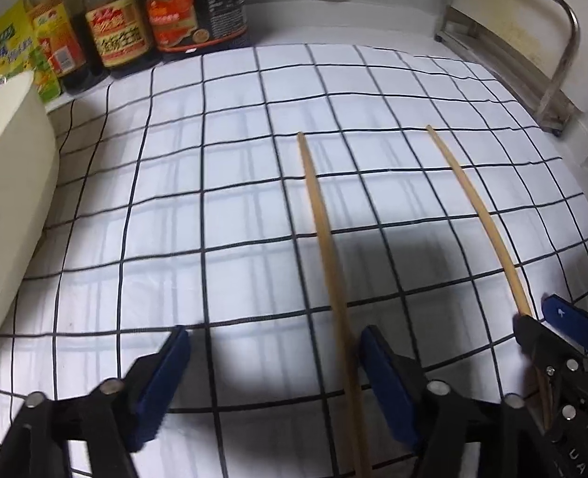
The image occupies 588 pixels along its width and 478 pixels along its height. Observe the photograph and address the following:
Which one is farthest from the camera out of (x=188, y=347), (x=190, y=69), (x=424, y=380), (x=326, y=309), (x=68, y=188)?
(x=190, y=69)

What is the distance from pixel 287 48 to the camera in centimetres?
21.7

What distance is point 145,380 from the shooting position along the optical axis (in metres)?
0.07

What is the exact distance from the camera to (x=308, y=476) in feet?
0.29

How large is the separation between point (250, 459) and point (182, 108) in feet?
0.77

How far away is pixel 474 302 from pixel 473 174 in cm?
9.6

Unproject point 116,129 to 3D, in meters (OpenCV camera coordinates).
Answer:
(-0.144, -0.093, 0.192)

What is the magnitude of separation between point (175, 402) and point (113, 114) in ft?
0.77

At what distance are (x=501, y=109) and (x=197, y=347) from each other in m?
0.32

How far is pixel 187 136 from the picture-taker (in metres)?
0.18

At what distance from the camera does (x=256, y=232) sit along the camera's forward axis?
0.481 ft

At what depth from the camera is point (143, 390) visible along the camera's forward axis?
6.5 centimetres

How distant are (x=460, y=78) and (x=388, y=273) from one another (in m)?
0.24

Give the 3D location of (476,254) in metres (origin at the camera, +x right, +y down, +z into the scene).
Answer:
(0.108, 0.007, 0.144)

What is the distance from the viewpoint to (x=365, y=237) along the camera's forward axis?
0.15m

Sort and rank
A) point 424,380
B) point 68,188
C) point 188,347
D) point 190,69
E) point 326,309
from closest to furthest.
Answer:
point 424,380
point 188,347
point 326,309
point 68,188
point 190,69

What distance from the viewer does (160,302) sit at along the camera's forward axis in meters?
0.13

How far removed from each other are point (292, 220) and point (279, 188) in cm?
2.3

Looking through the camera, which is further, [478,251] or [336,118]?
[336,118]

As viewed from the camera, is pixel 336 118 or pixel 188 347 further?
pixel 336 118

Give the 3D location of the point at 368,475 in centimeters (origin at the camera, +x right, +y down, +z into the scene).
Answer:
(3.5, 10.1, 9.0)

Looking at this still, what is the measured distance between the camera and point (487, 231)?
15.2 cm
